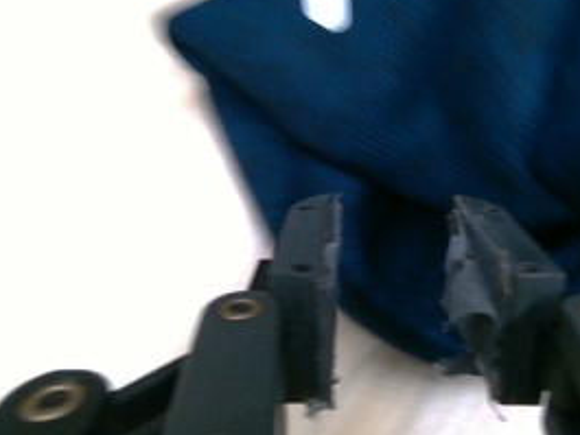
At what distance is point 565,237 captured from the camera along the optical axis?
141mm

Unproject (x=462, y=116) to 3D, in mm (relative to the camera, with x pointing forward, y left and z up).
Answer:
(146, -55, 32)

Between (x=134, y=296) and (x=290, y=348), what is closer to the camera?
(x=290, y=348)

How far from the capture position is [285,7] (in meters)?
0.176

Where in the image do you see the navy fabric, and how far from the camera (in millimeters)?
(546, 90), 137 millimeters

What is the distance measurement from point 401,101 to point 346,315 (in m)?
0.073

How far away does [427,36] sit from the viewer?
16.1 cm

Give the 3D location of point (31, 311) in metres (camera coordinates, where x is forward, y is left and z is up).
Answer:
(0.160, 0.080, -0.029)

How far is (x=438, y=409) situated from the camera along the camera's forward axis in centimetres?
13.9

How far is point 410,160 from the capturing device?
5.84 inches

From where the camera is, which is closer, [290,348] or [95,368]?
[290,348]

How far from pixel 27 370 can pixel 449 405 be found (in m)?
0.127

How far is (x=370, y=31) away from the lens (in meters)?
0.166

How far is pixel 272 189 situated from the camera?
0.165 meters

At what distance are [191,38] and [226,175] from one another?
0.053 meters

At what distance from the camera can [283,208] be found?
0.162 meters

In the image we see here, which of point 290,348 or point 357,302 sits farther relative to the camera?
point 357,302

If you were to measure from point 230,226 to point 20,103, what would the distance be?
0.317 feet
